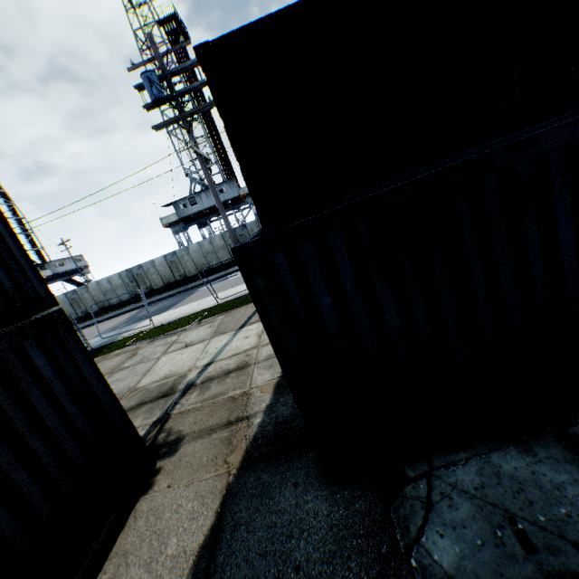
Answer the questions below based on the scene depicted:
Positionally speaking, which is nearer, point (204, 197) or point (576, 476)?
point (576, 476)

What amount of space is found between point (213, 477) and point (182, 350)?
6.49 metres

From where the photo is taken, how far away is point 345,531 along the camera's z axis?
2943 mm

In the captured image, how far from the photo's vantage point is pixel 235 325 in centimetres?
1064

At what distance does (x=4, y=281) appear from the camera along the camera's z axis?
16.6ft

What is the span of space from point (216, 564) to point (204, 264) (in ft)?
88.0

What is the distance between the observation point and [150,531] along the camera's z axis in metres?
3.76

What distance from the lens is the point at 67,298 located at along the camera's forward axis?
29.1 m

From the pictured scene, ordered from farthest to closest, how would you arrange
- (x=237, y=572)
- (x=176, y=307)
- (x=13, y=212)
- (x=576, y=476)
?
(x=13, y=212) → (x=176, y=307) → (x=237, y=572) → (x=576, y=476)

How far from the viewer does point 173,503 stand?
4.05m

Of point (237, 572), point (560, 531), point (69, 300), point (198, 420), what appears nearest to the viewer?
point (560, 531)

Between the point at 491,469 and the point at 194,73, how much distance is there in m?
42.5

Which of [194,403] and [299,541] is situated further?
[194,403]

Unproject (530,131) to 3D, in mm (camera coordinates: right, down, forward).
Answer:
(3927, -2571, 4715)

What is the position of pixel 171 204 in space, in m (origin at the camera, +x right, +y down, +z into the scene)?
(-12.57, -9.10, 30.81)

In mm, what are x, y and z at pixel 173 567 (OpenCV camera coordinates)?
(-1294, 3097, 3223)

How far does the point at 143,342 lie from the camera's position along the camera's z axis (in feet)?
43.2

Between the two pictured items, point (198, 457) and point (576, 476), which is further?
point (198, 457)

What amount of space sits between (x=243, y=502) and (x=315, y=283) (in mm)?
2983

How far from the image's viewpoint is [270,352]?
24.5 feet

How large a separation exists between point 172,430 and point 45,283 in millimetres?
3847

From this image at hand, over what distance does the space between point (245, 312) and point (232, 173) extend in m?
29.4

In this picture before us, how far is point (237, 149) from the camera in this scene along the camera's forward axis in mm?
4980
